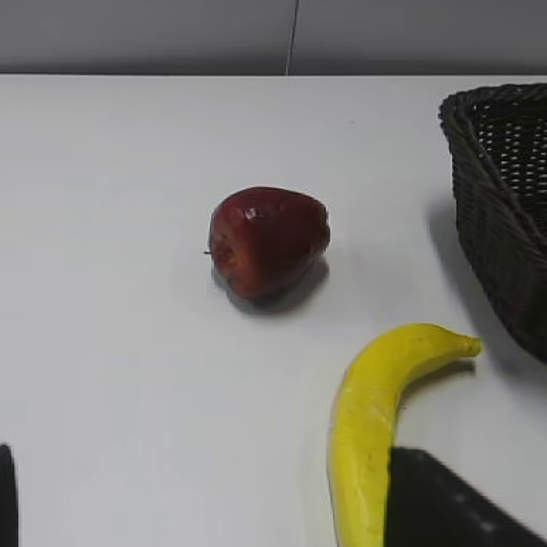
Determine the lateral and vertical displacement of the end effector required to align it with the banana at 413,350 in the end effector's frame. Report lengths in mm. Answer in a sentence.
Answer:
The in-plane displacement from the gripper axis to the banana at 413,350 amounts to 130 mm right and 94 mm down.
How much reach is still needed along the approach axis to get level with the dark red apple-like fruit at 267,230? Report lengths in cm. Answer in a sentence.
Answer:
Depth-wise, along the approach, the dark red apple-like fruit at 267,230 lies in front of the fingers by 34.1 cm.
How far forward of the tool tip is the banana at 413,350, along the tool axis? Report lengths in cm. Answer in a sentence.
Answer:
The axial distance from the jaws to the banana at 413,350 is 28.0 cm.
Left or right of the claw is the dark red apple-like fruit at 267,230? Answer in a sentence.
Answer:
For alignment with the dark red apple-like fruit at 267,230, the direction of travel is right.
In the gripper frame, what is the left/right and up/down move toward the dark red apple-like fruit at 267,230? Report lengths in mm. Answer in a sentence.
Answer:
Aligning the claw with the dark red apple-like fruit at 267,230 in the tool frame takes 47 mm right and 35 mm down.
